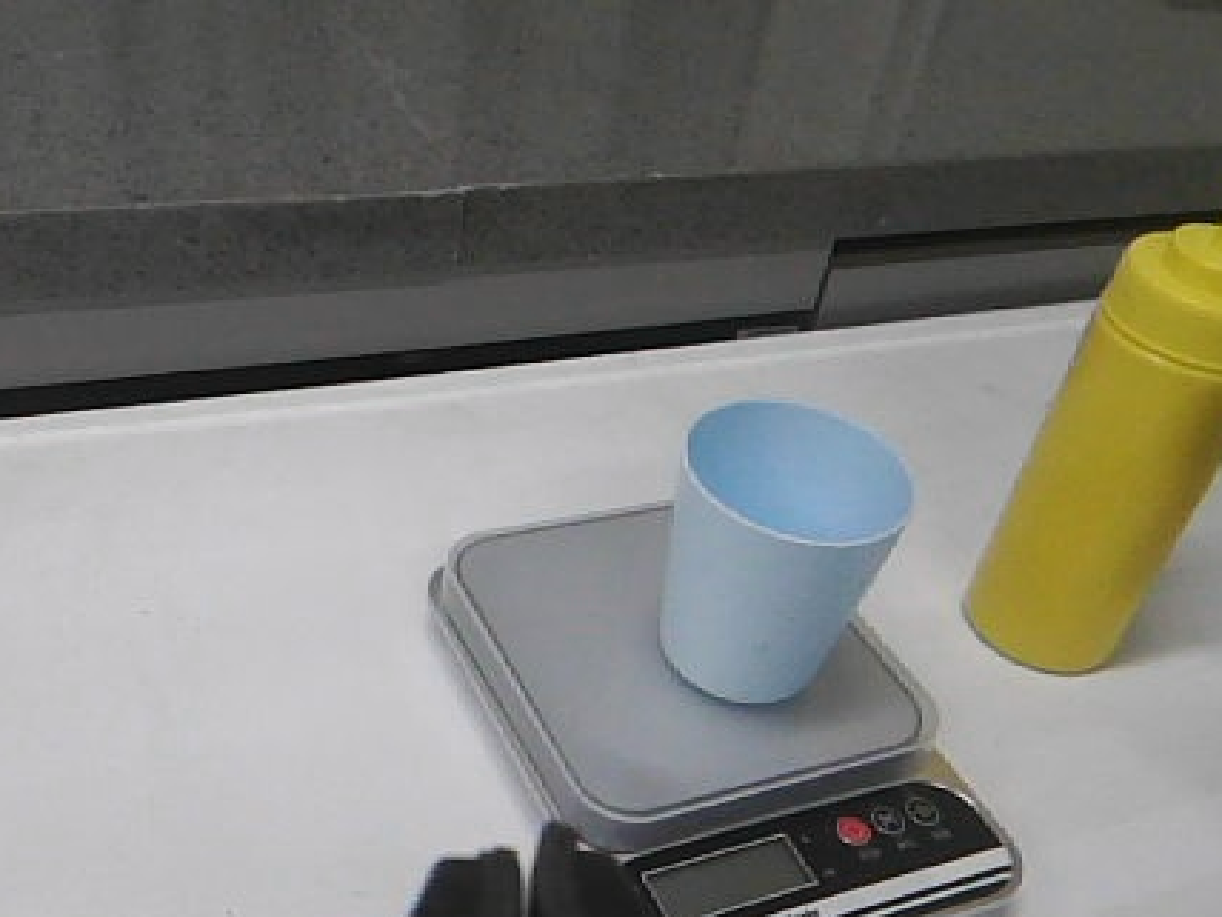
### Facing the camera, which way do I nudge the bottle at 1200,307 so it gets nearer the cup, my left or right?
Right

### Scanning the photo from its left edge to its right, does the centre come before or after the scale at 800,841?
Before

### Which direction should a lid resting on the cup be shifted in the image to cover the bottle at 1200,307 instead, left or right?
Right

### Of the right or left border of the picture, which does the scale at 800,841 sit away from?
Left

